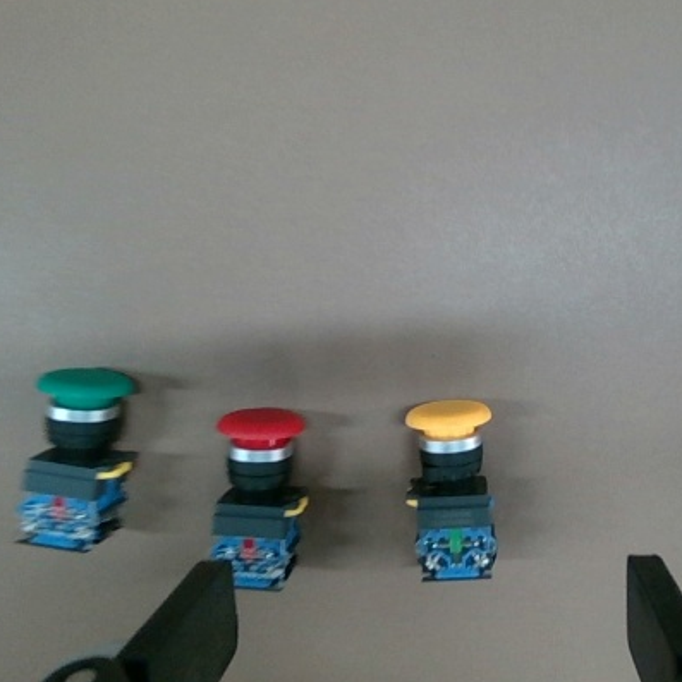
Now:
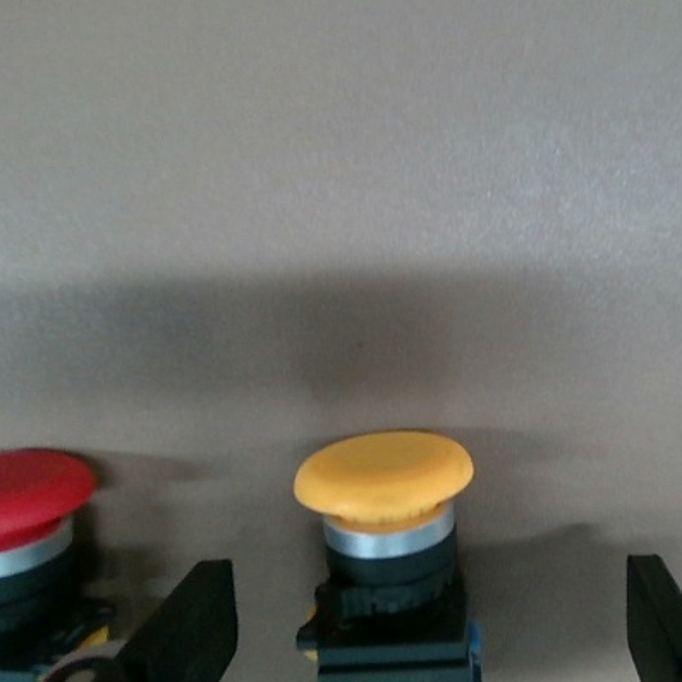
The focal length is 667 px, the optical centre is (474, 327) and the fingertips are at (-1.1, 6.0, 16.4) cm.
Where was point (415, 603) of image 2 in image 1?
[464, 476]
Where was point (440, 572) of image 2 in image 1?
[475, 462]
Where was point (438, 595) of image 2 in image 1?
[475, 473]
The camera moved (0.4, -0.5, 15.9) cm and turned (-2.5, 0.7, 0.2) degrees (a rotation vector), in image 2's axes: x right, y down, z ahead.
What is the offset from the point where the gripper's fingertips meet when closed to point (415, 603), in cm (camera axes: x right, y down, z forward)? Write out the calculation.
Match in image 1: (464, 476)
Lens distortion: small
Corrected for the turn = (464, 476) rotated by (2.5, -0.7, -0.2) degrees = (456, 446)
Shift in y = 446 - 603 = -157 px
Pixels from centre = 446 - 327 = 119 px
Depth = (focal length * move down - pixels from centre * move ahead) / shift = (667 * (-0.5) - 119 * 15.9) / (-157) = (-333.5 - 1892.1) / (-157) = -2225.6 / (-157) = 14.2 cm
Right of the camera = (x - centre x) * depth / focal length = (415 - 474) * 14.2 / 667 = -1.3 cm
Down from the camera = (y - centre y) * depth / focal length = (603 - 327) * 14.2 / 667 = 5.9 cm
From the fingertips = (right, down, depth) - fingertips = (-1.3, 5.9, 14.2) - (-1.1, 6.0, 16.4) = (-0.2, -0.1, -2.2) cm
Between the fingers? yes
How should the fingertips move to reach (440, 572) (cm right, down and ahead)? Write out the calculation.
Match in image 1: (475, 462)
Lens distortion: small
Corrected for the turn = (475, 462) rotated by (2.5, -0.7, -0.2) degrees = (467, 432)
Shift in y = 432 - 572 = -140 px
Pixels from centre = 432 - 327 = 105 px
Depth = (focal length * move down - pixels from centre * move ahead) / shift = (667 * (-0.5) - 105 * 15.9) / (-140) = (-333.5 - 1669.5) / (-140) = -2003 / (-140) = 14.3 cm
Right of the camera = (x - centre x) * depth / focal length = (440 - 474) * 14.3 / 667 = -0.7 cm
Down from the camera = (y - centre y) * depth / focal length = (572 - 327) * 14.3 / 667 = 5.3 cm
From the fingertips = (right, down, depth) - fingertips = (-0.7, 5.3, 14.3) - (-1.1, 6.0, 16.4) = (0.4, -0.7, -2.1) cm
Between the fingers? yes
